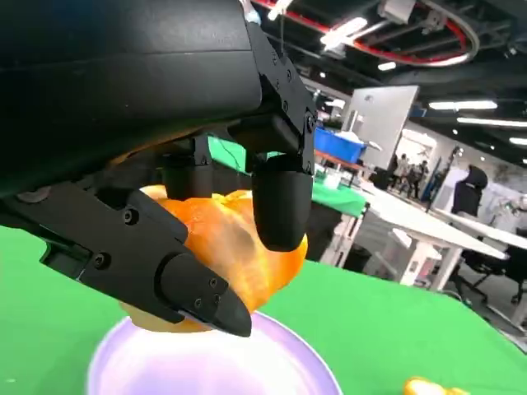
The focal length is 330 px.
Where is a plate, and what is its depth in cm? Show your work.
Location: (136, 361)
Opposite edges: (95, 353), (316, 353)
Size in the image = 316 - 95 = 221 px
Real size ~ 19.0 cm
Distance = focal length * real size / size in the image = 330 * 19.0 / 221 = 28.4 cm
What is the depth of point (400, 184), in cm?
557.4
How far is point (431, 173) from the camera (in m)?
5.303
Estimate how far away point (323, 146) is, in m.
1.157
